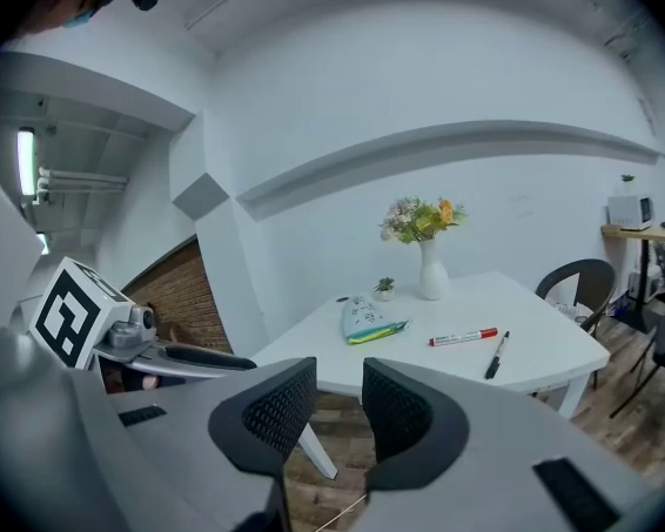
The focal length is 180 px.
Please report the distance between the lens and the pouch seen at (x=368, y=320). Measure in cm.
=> Approximately 45.0 centimetres.
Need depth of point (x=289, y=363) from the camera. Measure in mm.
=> Roughly 99 millimetres.
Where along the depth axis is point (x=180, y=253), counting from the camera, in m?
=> Somewhere near 1.359 metres.
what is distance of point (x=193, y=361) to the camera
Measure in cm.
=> Estimated at 14.4 centimetres.
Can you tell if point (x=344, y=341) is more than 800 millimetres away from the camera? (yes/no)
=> No.
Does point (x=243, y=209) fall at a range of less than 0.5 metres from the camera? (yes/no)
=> No.
